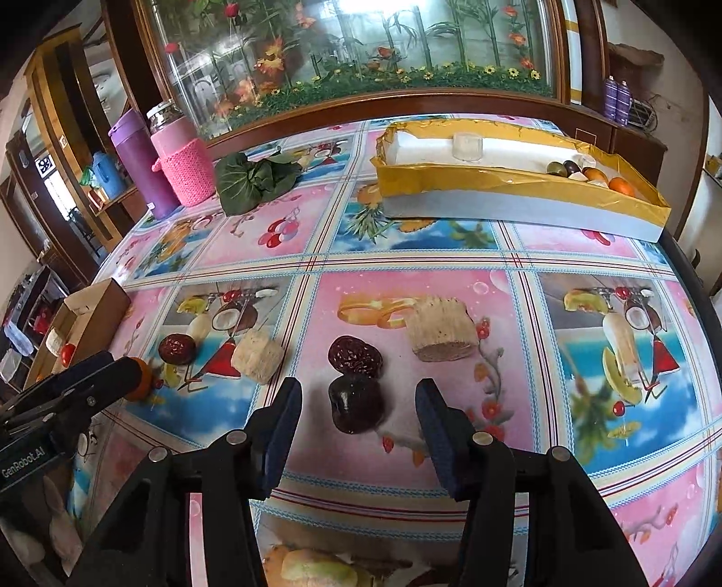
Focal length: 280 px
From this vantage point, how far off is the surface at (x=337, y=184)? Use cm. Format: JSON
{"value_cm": 28.5}
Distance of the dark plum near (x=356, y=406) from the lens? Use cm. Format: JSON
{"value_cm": 11.1}
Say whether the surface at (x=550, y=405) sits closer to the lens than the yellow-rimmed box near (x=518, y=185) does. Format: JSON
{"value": true}
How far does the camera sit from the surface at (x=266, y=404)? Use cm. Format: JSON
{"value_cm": 14.0}
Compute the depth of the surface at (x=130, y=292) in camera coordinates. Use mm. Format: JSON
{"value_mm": 257}
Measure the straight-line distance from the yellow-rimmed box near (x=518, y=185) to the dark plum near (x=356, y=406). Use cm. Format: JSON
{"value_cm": 18.0}
